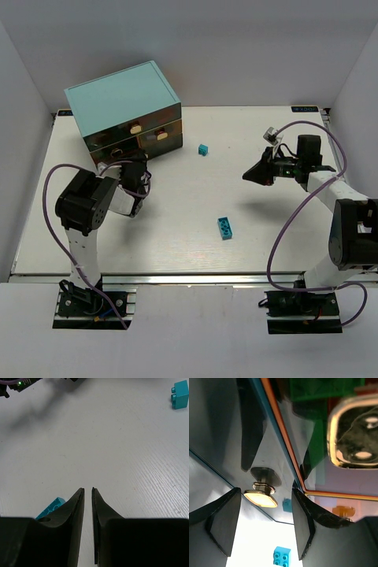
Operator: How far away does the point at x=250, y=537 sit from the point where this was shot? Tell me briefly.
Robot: About 0.228 m from the camera.
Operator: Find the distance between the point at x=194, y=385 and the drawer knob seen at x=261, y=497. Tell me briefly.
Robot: approx 0.107 m
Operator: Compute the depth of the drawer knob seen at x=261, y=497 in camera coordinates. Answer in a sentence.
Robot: It's roughly 0.149 m from the lens.
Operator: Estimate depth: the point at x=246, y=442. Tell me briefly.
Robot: Roughly 0.089 m from the viewpoint.
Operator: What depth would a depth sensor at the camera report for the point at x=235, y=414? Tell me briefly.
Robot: Close to 0.071 m.
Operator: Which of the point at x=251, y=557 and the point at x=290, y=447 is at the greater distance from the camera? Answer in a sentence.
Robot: The point at x=251, y=557 is deeper.
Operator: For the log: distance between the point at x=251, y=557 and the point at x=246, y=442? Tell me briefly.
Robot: Best guess: 0.204 m.
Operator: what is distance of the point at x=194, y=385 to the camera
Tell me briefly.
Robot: 0.061 m.
